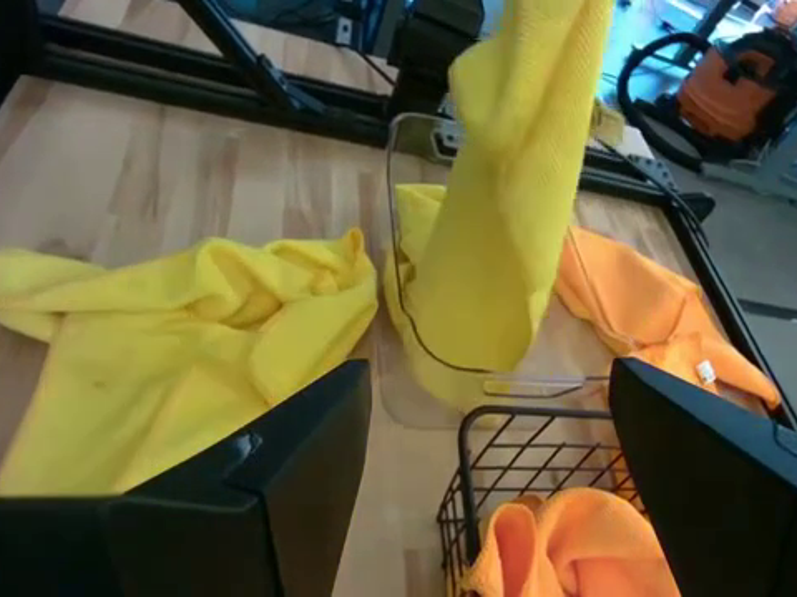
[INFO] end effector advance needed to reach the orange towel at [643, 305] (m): 0.39
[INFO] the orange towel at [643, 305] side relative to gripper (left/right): right
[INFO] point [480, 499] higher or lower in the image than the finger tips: lower
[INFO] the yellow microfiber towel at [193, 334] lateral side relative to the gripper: left
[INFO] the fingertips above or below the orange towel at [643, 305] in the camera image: below
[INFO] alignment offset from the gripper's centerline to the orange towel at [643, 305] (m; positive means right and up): (0.17, -0.14)
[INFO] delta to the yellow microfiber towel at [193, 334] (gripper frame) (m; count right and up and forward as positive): (-0.18, -0.10, 0.23)
